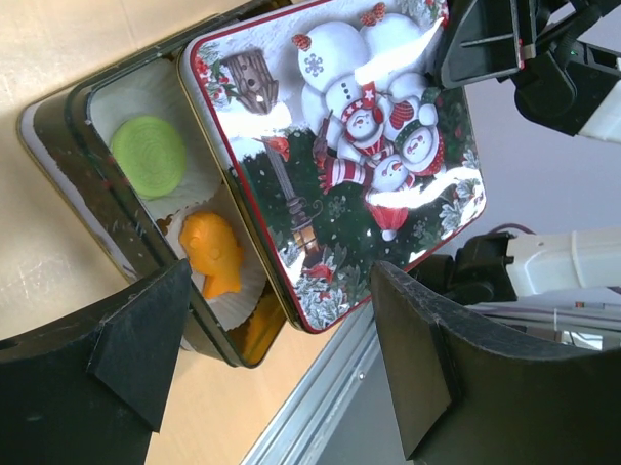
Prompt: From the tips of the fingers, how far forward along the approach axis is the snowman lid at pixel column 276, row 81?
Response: 9.8 centimetres.

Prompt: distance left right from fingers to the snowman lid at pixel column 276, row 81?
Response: Left 0.4 centimetres.

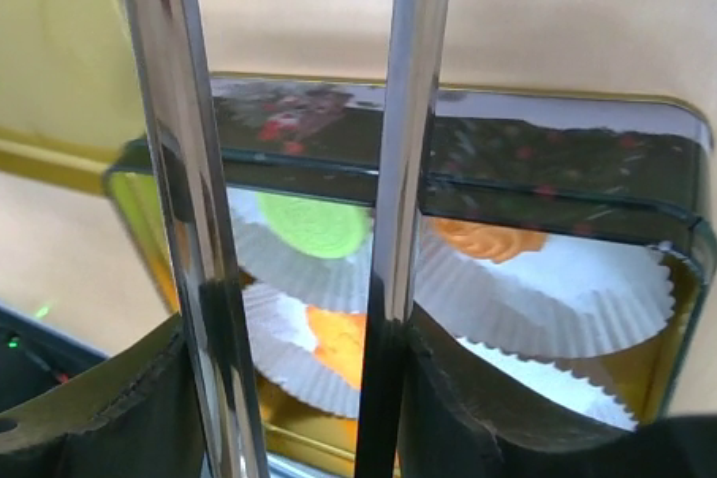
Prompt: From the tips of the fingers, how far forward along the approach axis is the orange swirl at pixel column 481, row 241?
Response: 4.0 centimetres.

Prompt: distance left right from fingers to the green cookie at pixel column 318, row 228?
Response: Right 0.3 centimetres.

